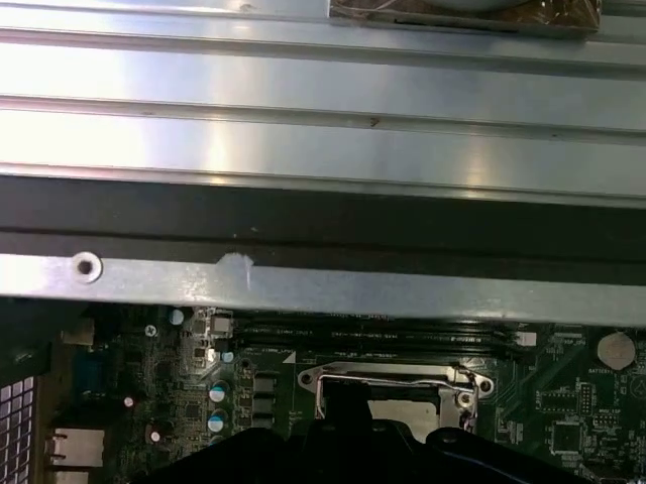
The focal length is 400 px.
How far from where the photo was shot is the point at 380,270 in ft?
0.202

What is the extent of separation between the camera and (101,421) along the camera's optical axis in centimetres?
18.7

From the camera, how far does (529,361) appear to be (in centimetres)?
21.2

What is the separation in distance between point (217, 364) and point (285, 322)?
0.139ft

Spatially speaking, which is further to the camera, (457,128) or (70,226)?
(457,128)

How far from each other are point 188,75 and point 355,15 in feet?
0.346

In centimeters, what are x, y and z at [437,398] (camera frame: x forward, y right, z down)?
(20.5, 5.9, 7.9)

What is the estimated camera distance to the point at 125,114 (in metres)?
0.234

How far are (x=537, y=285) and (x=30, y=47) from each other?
0.292 m

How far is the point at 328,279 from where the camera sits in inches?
2.42

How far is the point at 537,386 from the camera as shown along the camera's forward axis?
0.212m

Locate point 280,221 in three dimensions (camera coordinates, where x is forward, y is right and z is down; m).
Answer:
(0.061, -0.007, -0.004)

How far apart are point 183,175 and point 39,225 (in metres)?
0.184

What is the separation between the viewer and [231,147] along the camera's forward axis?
0.238 m

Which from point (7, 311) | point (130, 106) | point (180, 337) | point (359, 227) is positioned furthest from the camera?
point (130, 106)

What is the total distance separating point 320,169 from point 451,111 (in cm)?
8.8

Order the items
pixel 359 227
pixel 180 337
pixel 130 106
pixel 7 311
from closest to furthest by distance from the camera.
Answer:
pixel 359 227, pixel 7 311, pixel 180 337, pixel 130 106

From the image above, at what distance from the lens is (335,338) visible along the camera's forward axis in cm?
21.0

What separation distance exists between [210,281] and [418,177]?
19.8 centimetres

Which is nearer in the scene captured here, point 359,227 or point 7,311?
point 359,227

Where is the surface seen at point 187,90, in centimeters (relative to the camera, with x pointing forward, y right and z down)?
(23.6, -8.1, -9.3)

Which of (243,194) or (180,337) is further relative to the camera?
(180,337)

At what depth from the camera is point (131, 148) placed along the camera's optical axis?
23.4 centimetres
